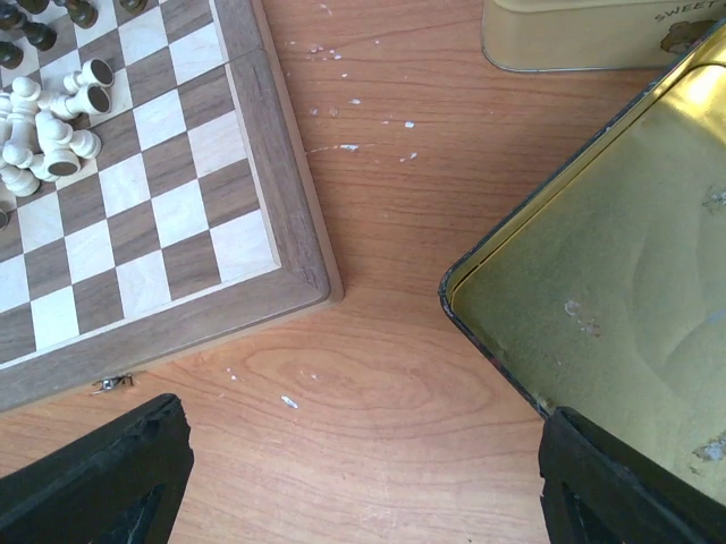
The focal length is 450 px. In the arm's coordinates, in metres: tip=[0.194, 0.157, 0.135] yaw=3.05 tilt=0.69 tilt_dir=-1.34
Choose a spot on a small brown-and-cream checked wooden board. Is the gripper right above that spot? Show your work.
Small brown-and-cream checked wooden board: at (121, 244)
Where the gripper would land: (437, 376)
Offset right in the image ≈ -0.167 m
Offset up in the image ≈ 0.071 m
Image right, in the arm's axes = (cos(yaw), sin(yaw)) = (cos(3.05), sin(3.05)) = (-0.996, 0.091)
Image up, in the arm's axes = (-sin(yaw), cos(yaw)) = (-0.091, -0.996)
Move = offset right · image right + offset up · image up = -0.167 · (-0.996, 0.091) + 0.071 · (-0.091, -0.996) = (0.160, -0.086) m
Target = tip + move = (0.194, 0.157) + (0.160, -0.086) = (0.354, 0.071) m
Distance to move = √(0.160² + (-0.086)²) = 0.182 m
Lined up (within 0.02 m)? 0.182 ≥ 0.02, so no
